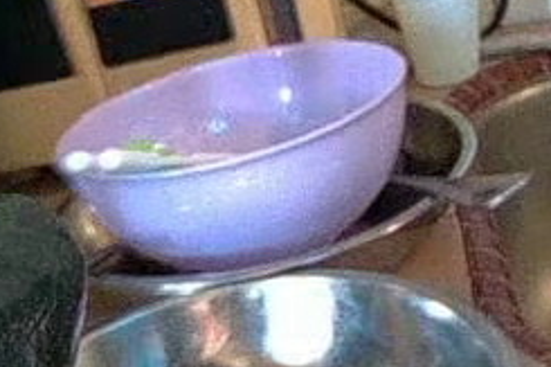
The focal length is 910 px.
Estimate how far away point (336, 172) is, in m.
0.321
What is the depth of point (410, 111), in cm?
41.0
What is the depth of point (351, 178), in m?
0.329
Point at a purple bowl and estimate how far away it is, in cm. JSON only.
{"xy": [304, 113], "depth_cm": 40.6}
